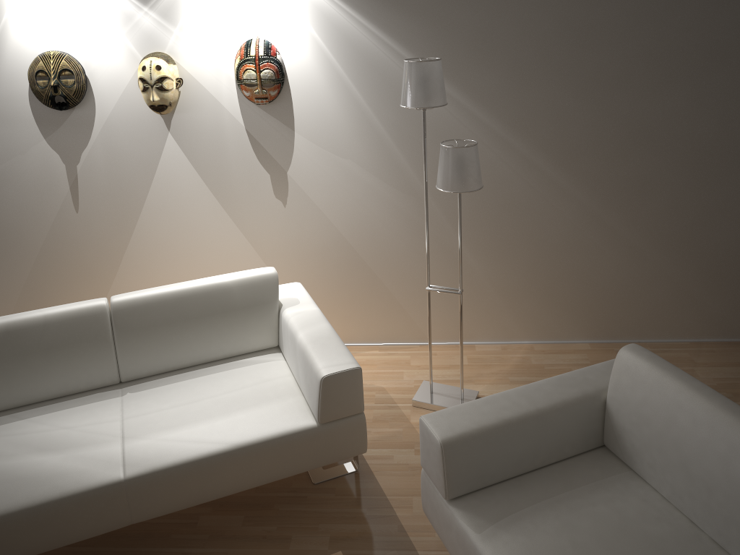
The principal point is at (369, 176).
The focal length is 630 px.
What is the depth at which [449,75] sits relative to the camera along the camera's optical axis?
10.6 feet

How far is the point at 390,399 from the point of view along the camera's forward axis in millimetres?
3147

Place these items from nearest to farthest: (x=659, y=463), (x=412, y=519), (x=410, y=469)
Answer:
(x=659, y=463)
(x=412, y=519)
(x=410, y=469)

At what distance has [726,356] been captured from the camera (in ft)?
11.1

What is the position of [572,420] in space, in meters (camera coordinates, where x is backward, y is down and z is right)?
(-2.12, 0.82, 0.68)

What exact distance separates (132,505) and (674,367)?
187 centimetres

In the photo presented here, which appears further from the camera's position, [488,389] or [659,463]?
[488,389]

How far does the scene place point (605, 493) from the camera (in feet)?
6.45

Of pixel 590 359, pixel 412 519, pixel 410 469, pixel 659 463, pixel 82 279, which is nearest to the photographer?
pixel 659 463

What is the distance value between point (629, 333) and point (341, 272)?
165 centimetres

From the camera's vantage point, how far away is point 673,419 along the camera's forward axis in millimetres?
1911

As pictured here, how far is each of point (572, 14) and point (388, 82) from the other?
969 mm

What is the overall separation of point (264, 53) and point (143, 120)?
0.78 meters

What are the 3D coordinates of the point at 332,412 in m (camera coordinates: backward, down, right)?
(-2.39, 0.89, -0.14)

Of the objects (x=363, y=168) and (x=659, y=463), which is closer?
(x=659, y=463)

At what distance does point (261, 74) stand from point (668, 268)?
7.90ft

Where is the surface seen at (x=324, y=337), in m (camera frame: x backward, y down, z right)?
(-2.62, 0.67, -0.19)

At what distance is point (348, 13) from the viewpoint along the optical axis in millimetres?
3187

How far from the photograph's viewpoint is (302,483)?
8.59 ft

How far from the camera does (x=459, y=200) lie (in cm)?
280

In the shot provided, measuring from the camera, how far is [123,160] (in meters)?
3.47

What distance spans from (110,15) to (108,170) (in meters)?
0.83

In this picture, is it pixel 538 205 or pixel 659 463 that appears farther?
pixel 538 205
